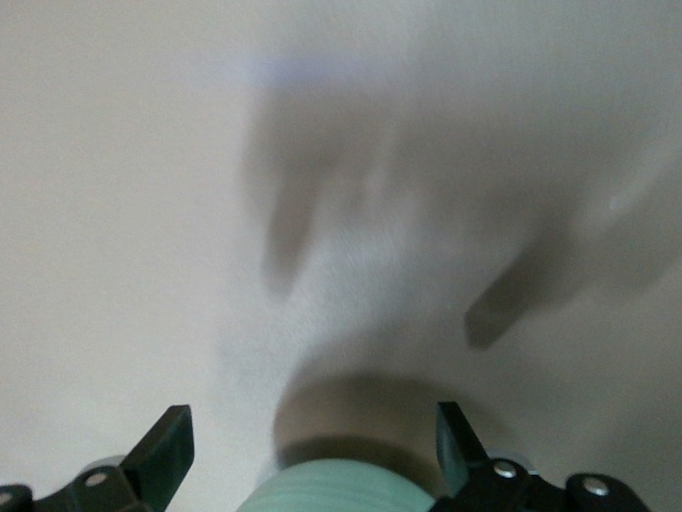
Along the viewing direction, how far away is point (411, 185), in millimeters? ~140 millimeters.
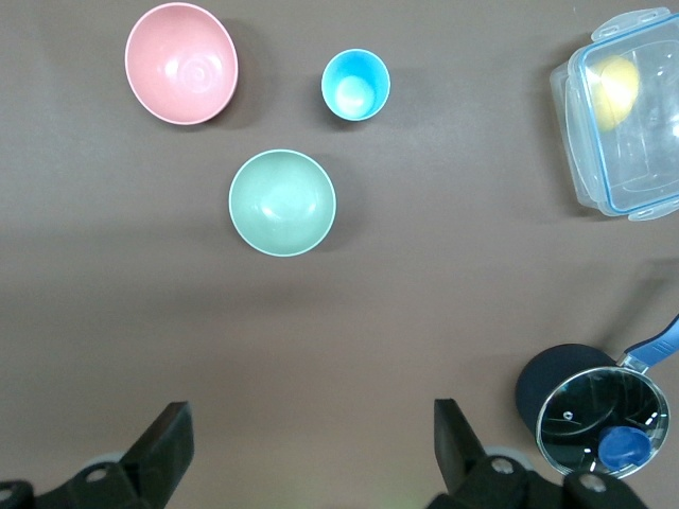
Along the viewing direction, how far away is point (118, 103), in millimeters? ~544 millimeters.
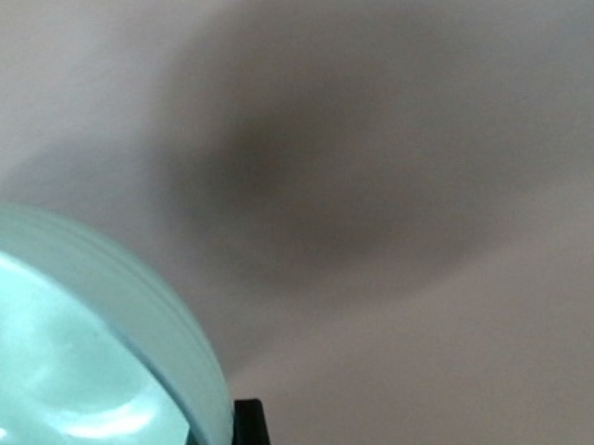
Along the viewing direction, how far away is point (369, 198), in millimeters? ~240 millimeters.
